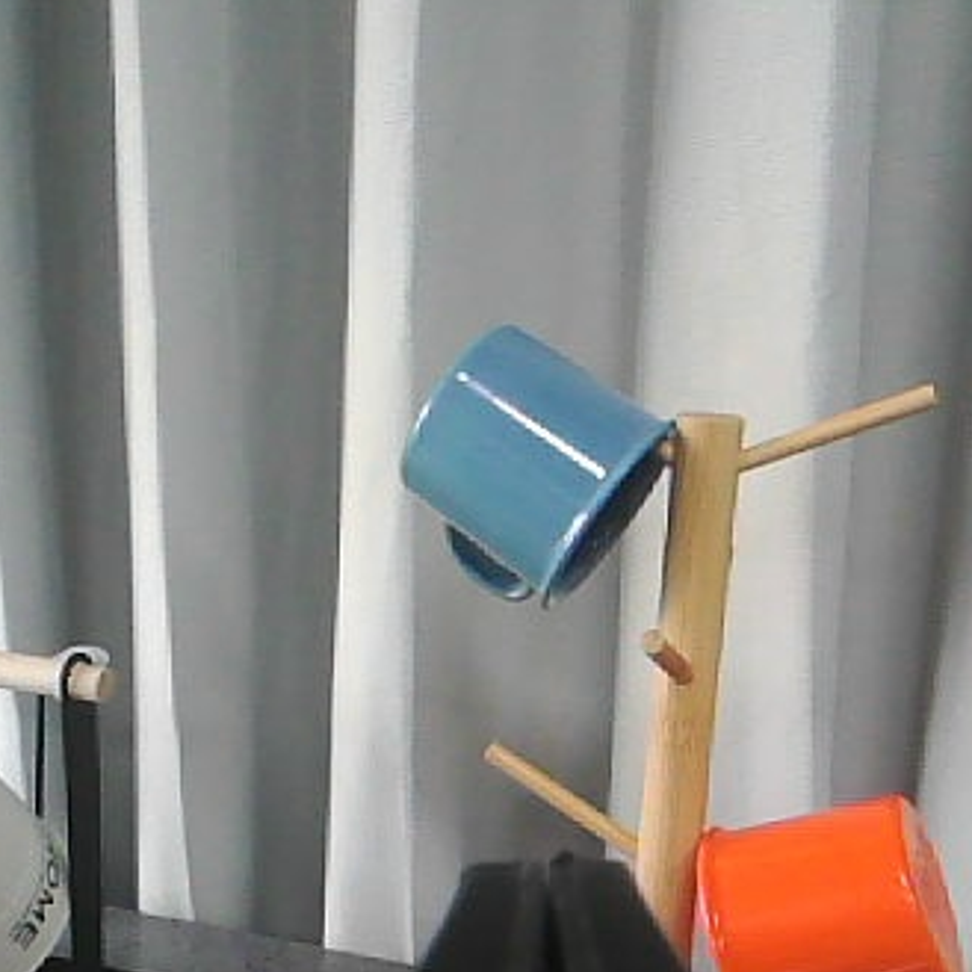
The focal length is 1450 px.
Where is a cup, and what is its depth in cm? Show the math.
Pixel: (533, 459)
Edge pixels: (423, 408), (618, 530)
Apparent size = √((618 − 423)² + (530 − 408)²) = 230 px
Real size ≈ 7.6 cm
Distance from the camera = focal length × real size / apparent size = 1450 × 7.6 / 230 = 47.9 cm
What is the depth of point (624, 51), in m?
0.600
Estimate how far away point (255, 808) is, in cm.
73.7
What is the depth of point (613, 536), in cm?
49.8
